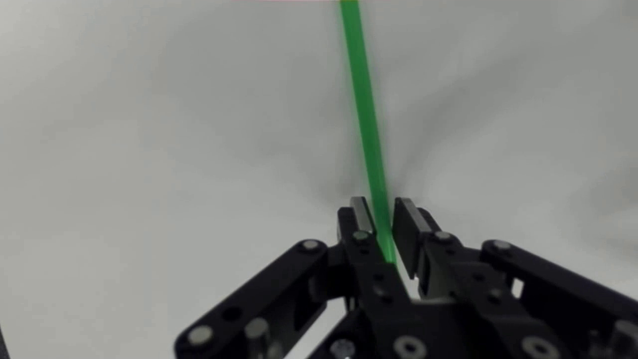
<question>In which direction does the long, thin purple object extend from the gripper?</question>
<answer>The object is green, not purple; it extends towards the top.</answer>
<question>closer one? the surface at <434, 253> / the surface at <334, 123></question>
<answer>The surface at <434, 253>, I think.</answer>
<question>distance camera the thin green straw at <367, 109>
Measure in inches.</question>
<answer>The depth is 6.3 inches.</answer>
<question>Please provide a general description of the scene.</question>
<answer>A black mechanical gripper with visible metal fasteners extends from the bottom of the image. A long, thin green object runs from the top edge down to the gripper's jaws. The background is a plain, pale grey surface with soft shadows.</answer>
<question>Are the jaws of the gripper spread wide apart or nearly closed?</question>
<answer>The jaws of the gripper are nearly closed.</answer>
